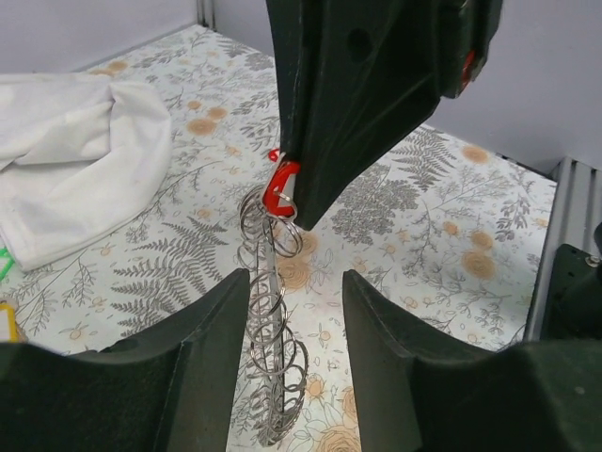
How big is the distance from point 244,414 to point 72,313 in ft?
0.586

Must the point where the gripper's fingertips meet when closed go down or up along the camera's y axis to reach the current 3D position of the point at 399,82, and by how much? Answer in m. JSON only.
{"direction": "up", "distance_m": 0.075}

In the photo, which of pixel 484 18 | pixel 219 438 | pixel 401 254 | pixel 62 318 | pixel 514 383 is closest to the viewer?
pixel 514 383

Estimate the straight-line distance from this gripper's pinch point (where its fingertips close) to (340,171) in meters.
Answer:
0.047

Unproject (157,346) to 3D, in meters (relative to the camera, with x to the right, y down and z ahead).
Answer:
(-0.030, 0.024, 0.076)

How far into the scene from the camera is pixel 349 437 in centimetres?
29.1

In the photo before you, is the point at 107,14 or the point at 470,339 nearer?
the point at 470,339

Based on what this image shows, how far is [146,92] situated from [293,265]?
27.8cm

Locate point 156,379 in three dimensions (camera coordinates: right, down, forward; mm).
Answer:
(-23, 23, 57)

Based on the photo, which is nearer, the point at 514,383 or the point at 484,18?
the point at 514,383

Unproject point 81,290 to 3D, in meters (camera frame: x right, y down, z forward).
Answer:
(-0.208, 0.056, 0.340)

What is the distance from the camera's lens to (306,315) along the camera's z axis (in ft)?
1.163

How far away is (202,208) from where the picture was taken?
0.423 meters

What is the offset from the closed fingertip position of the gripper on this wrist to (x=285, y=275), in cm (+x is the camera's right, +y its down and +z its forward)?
(-1.5, 2.7, 23.0)

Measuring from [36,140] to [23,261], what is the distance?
15.2 cm

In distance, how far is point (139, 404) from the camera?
5.4 centimetres

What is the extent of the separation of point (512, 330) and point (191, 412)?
1.271 feet

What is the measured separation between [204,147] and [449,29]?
417 mm

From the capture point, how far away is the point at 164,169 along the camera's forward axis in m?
0.435

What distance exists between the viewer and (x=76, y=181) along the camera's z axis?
15.55 inches

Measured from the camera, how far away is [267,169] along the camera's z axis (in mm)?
479

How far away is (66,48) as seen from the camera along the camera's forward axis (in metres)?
0.562

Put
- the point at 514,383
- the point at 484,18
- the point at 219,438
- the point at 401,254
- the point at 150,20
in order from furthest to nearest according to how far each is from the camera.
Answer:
the point at 150,20 → the point at 401,254 → the point at 484,18 → the point at 219,438 → the point at 514,383

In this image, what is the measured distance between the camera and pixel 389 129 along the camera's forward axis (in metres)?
0.156

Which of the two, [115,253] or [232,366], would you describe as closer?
[232,366]

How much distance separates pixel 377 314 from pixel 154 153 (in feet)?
1.337

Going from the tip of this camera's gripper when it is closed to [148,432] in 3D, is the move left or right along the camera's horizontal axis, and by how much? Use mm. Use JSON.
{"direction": "left", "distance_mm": 22}
